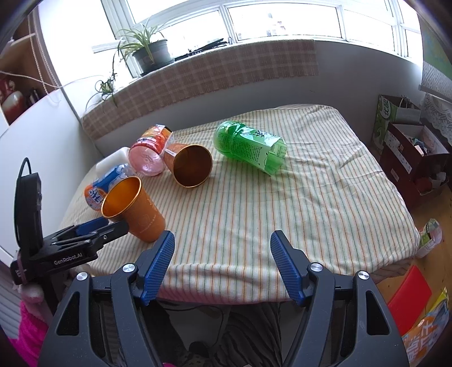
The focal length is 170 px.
**Question:** If a tool sweeps the rongzhuang paper cup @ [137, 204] rightward in the camera image, does the rongzhuang paper cup get closer to the green bottle @ [262, 149]?
**Answer:** yes

**Question:** To approach the rongzhuang paper cup, should a gripper at the image's centre head right or left in the picture?
**Answer:** left

